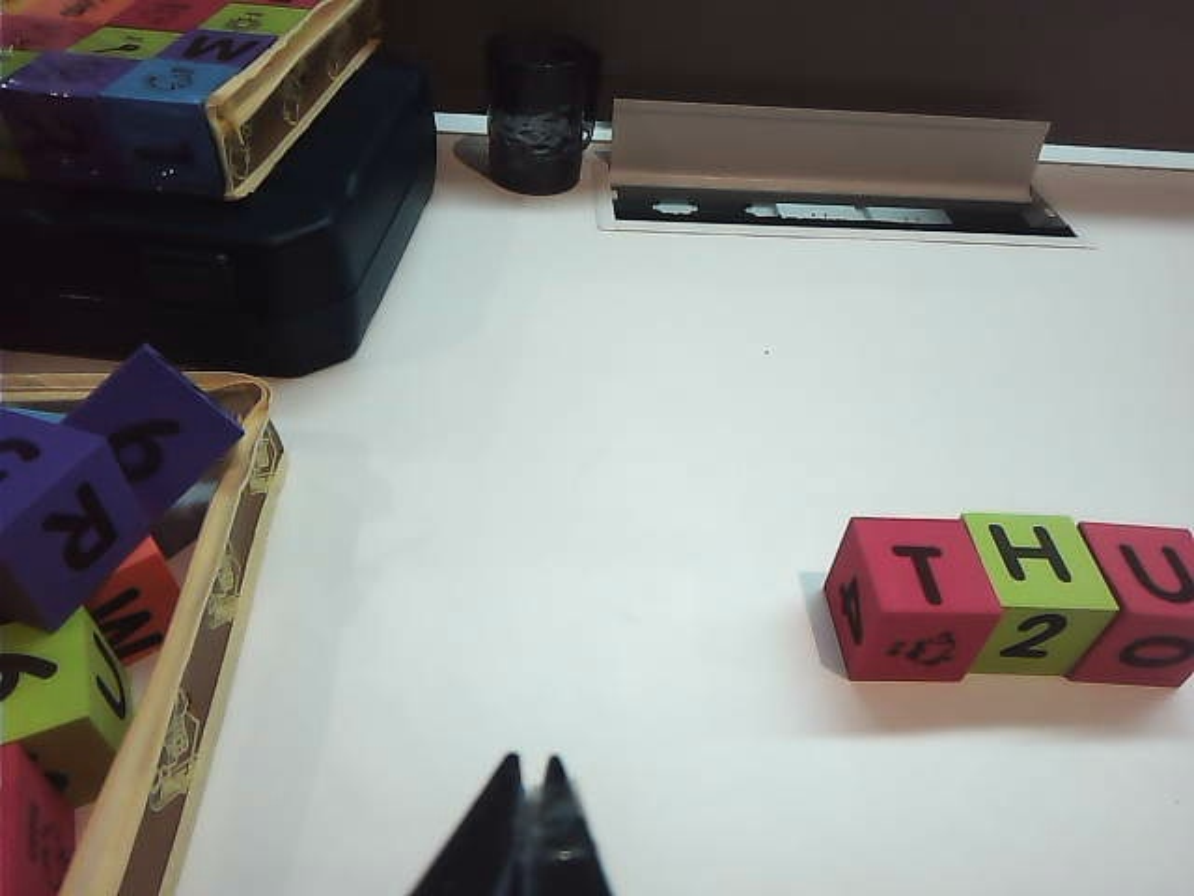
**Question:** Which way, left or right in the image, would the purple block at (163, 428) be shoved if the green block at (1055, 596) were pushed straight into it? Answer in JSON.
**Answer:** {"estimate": "left"}

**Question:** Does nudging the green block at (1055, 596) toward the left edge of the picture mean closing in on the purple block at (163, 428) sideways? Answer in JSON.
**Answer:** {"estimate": "yes"}

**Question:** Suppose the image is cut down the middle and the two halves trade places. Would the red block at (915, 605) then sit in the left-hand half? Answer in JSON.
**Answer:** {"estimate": "yes"}

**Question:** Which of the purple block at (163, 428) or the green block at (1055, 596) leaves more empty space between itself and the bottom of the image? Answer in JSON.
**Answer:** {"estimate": "the purple block"}

